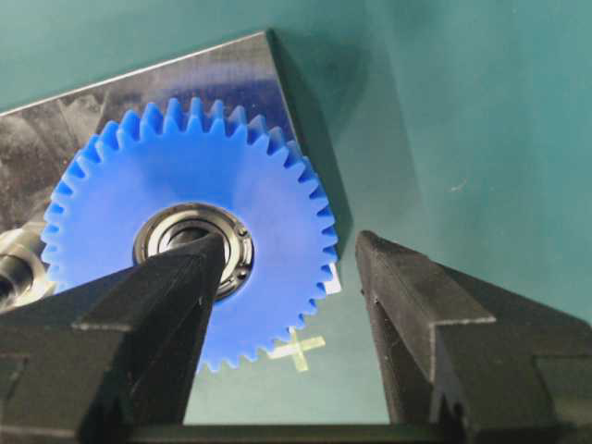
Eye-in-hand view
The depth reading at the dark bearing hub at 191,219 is 6.2 inches.
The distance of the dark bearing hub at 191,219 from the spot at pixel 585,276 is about 7.0 inches.
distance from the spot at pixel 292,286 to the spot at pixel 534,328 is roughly 3.3 inches
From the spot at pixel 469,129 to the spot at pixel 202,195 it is 4.8 inches.
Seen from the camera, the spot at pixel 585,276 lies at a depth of 9.9 inches.
